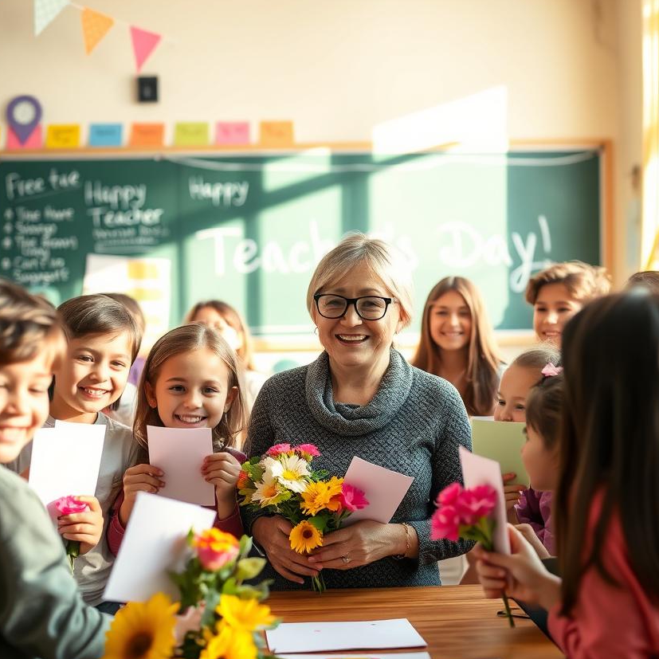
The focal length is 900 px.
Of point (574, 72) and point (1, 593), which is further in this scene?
point (574, 72)

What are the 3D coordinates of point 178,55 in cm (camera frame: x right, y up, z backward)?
(-80, 144, -477)

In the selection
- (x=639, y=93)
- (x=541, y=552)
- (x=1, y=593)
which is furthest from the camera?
(x=639, y=93)

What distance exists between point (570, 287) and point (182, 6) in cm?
272

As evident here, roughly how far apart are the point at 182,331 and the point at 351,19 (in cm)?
308

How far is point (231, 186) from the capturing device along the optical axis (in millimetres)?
4838

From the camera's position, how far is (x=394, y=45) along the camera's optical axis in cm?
479

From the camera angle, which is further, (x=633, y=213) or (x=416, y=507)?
(x=633, y=213)

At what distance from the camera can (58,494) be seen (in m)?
1.72

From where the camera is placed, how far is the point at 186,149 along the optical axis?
4.81m

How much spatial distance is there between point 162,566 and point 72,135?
394cm

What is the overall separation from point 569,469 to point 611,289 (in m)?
3.37

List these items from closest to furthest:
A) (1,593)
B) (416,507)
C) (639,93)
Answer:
(1,593) → (416,507) → (639,93)

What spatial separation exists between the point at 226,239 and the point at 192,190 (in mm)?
320

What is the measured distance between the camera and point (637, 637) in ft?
3.67

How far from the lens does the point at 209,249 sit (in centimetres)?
486

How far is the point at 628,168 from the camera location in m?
4.63

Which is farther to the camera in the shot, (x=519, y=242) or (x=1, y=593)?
(x=519, y=242)

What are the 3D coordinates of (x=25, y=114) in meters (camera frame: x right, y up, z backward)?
(-1.60, 1.13, -4.77)

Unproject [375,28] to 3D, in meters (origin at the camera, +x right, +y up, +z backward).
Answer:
(0.25, 1.60, -4.79)

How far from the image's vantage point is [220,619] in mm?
1228

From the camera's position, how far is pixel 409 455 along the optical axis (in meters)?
1.94

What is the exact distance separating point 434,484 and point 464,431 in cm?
13
